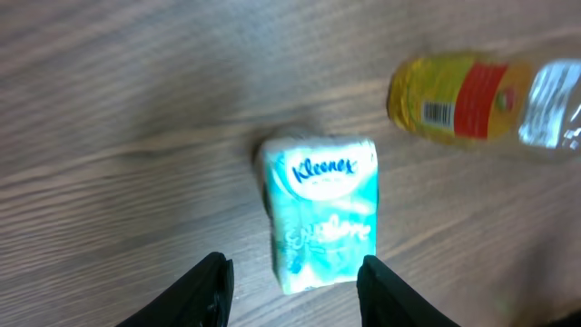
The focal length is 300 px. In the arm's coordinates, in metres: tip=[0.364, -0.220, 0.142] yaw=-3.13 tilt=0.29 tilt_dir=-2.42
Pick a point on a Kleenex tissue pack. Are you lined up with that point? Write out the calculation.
Kleenex tissue pack: at (318, 171)
Going straight down, the gripper lands at: (268, 213)
Gap right in the image ≈ 0.022 m
Gap up in the image ≈ 0.021 m
Image right, in the arm's axes = (cos(yaw), sin(yaw)) = (cos(-3.13), sin(-3.13)) = (-1.000, -0.012)
Image up, in the arm's axes = (-sin(yaw), cos(yaw)) = (0.012, -1.000)
Move = gap right · image right + gap up · image up = 0.022 · (-1.000, -0.012) + 0.021 · (0.012, -1.000) = (-0.022, -0.021) m
New position = tip + move = (0.364, -0.220) + (-0.022, -0.021) = (0.342, -0.241) m
Distance to move = √((-0.022)² + (-0.021)²) = 0.030 m
Lined up (within 0.02 m)? 0.030 ≥ 0.02, so no
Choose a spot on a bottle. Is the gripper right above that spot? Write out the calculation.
Bottle: at (491, 101)
Going straight down, the gripper lands at: (268, 213)
Gap right in the image ≈ 0.119 m
Gap up in the image ≈ 0.050 m
Image right, in the arm's axes = (cos(yaw), sin(yaw)) = (cos(-3.13), sin(-3.13)) = (-1.000, -0.012)
Image up, in the arm's axes = (-sin(yaw), cos(yaw)) = (0.012, -1.000)
Move = gap right · image right + gap up · image up = 0.119 · (-1.000, -0.012) + 0.050 · (0.012, -1.000) = (-0.118, -0.051) m
New position = tip + move = (0.364, -0.220) + (-0.118, -0.051) = (0.246, -0.271) m
Distance to move = √((-0.118)² + (-0.051)²) = 0.129 m
Lined up (within 0.02 m)? 0.129 ≥ 0.02, so no
